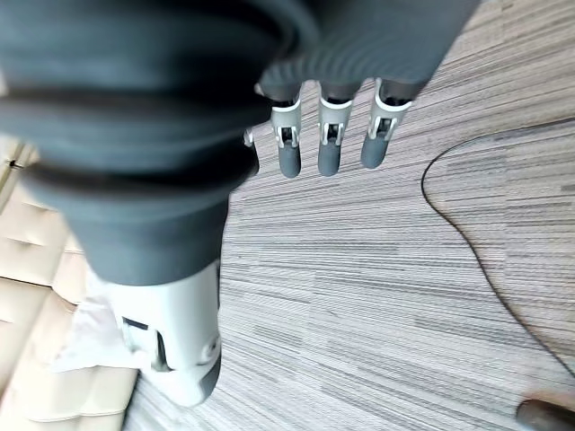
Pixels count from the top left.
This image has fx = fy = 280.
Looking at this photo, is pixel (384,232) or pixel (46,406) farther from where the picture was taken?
pixel (46,406)
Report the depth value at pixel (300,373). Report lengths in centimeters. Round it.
77
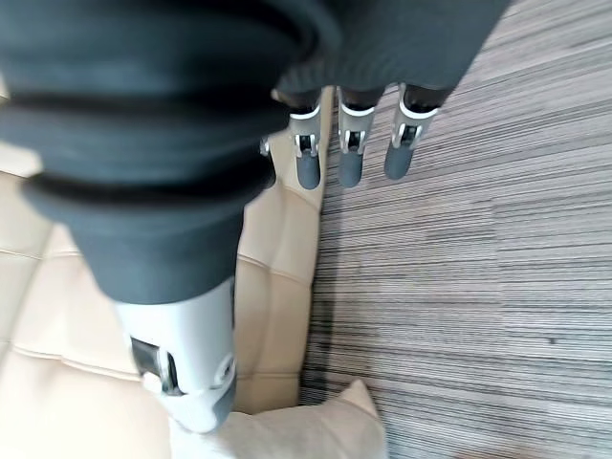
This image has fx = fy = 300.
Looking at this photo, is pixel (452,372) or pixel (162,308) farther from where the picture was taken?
pixel (452,372)
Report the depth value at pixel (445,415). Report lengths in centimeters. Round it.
54
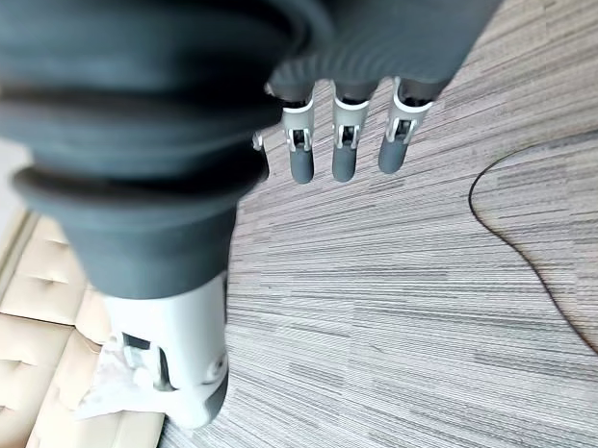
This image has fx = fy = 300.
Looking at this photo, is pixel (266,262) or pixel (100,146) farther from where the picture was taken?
pixel (266,262)
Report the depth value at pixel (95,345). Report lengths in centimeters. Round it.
109
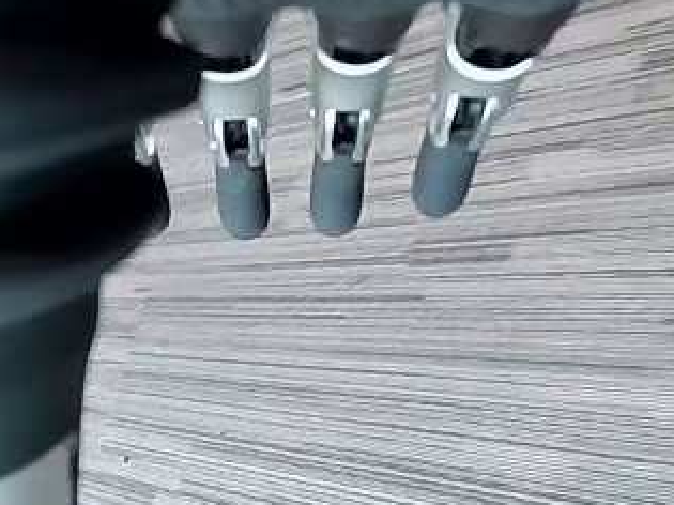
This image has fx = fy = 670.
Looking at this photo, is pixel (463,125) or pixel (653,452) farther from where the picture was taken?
pixel (653,452)
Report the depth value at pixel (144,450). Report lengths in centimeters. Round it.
88
